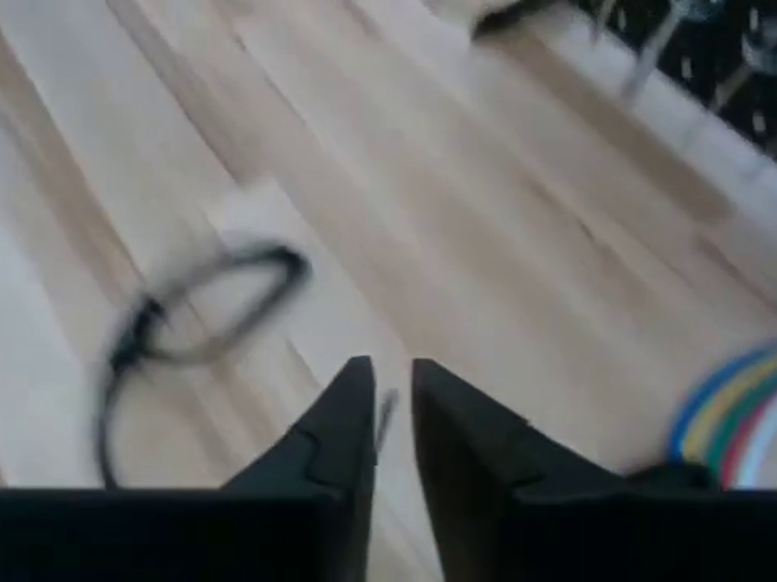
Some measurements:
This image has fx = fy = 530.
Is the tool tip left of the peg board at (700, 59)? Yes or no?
Yes.
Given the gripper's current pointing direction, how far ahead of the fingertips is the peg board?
Around 22 cm.
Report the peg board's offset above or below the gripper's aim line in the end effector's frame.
Up: 8 cm.
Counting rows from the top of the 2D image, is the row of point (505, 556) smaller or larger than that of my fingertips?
Larger.
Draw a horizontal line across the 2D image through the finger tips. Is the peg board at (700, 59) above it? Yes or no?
Yes.
